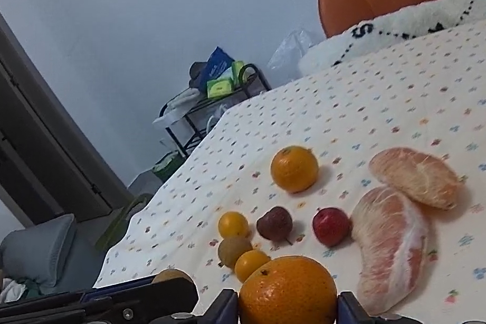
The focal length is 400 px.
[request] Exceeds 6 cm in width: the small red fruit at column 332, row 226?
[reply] No.
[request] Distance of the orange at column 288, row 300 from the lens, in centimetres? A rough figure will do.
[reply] 13 cm.
